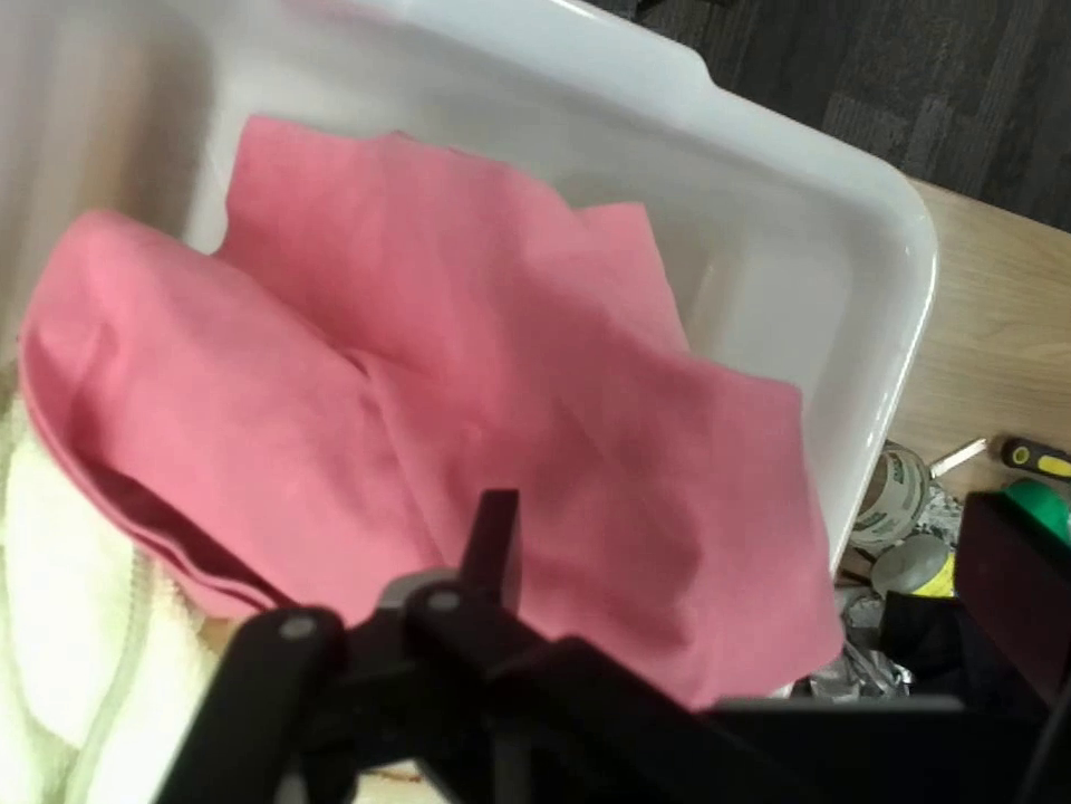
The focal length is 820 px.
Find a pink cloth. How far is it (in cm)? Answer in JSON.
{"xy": [413, 353], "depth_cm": 23.1}
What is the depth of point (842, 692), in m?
0.701
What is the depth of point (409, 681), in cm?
11.2
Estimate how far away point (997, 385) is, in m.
0.715
